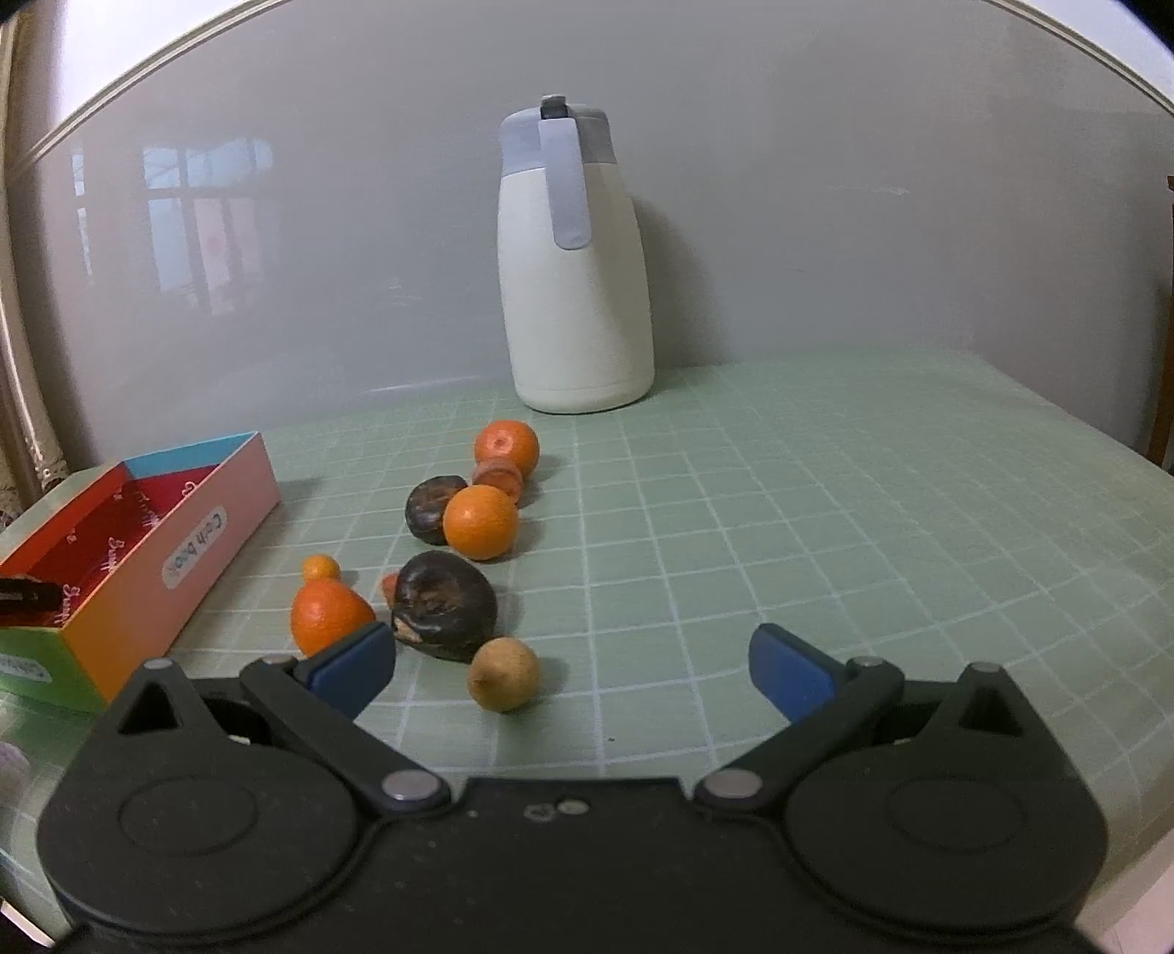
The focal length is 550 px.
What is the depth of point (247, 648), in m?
0.225
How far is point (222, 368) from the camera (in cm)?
54.0
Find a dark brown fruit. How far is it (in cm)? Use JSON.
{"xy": [445, 606], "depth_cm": 20.7}
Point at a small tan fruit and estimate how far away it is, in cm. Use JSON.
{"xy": [505, 674], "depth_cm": 17.6}
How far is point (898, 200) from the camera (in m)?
0.447
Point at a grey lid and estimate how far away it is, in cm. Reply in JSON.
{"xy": [522, 143], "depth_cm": 35.3}
